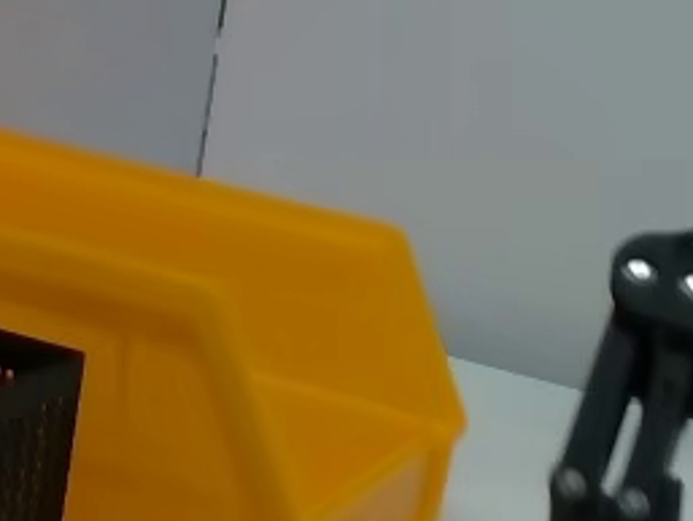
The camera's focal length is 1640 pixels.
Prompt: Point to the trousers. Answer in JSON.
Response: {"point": null}

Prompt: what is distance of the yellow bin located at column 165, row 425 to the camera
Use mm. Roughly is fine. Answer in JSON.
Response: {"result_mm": 442}

